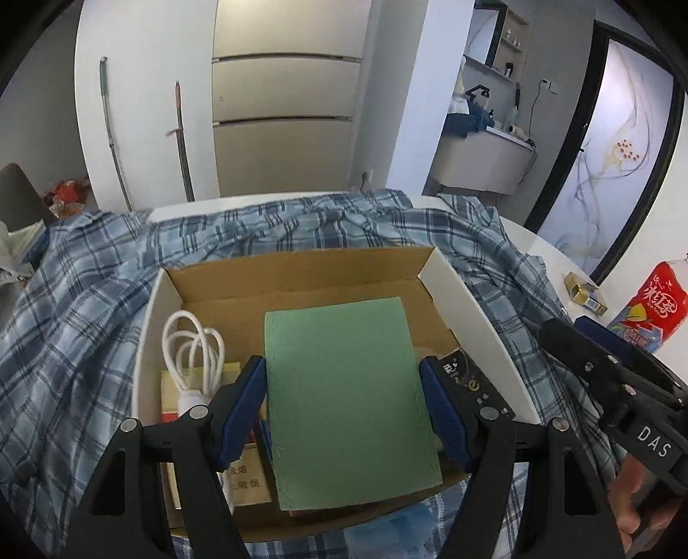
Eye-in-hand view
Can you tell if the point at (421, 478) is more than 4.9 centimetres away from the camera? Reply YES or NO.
YES.
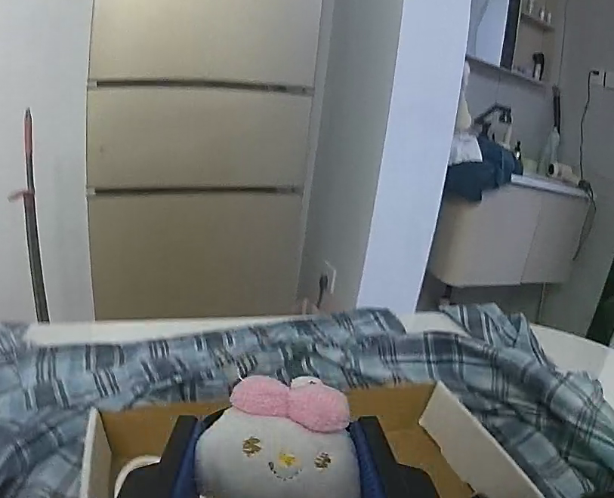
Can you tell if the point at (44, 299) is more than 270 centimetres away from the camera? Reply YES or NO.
NO.
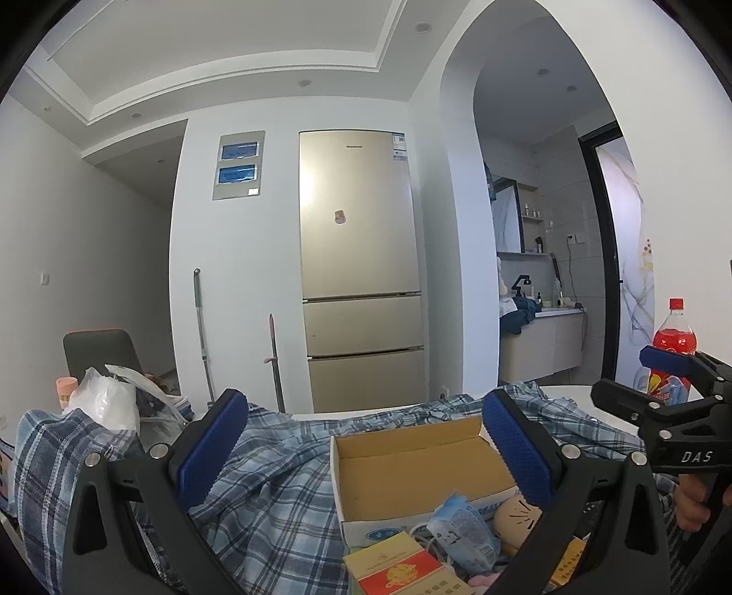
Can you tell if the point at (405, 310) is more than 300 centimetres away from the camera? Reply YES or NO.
NO.
